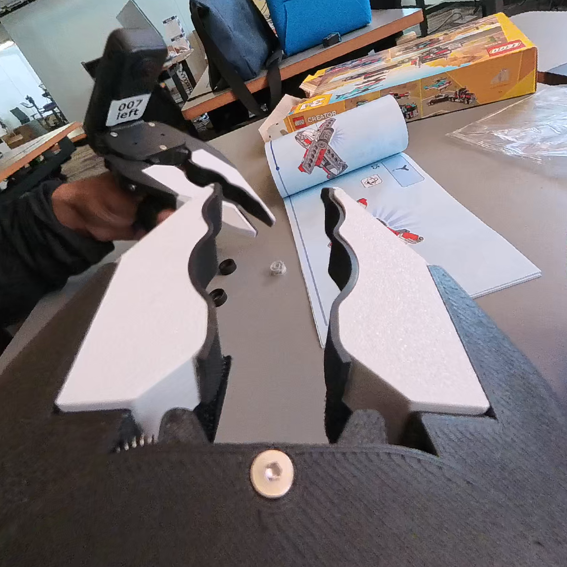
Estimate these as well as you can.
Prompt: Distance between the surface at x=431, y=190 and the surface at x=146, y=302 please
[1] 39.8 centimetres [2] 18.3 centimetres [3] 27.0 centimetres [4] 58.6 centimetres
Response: [3] 27.0 centimetres

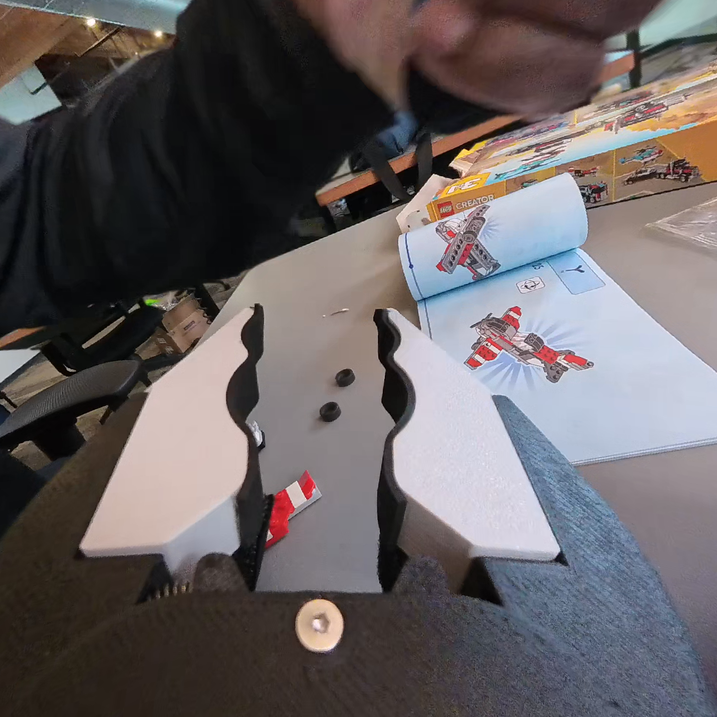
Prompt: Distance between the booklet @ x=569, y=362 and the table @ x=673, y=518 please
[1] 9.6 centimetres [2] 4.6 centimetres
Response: [1] 9.6 centimetres

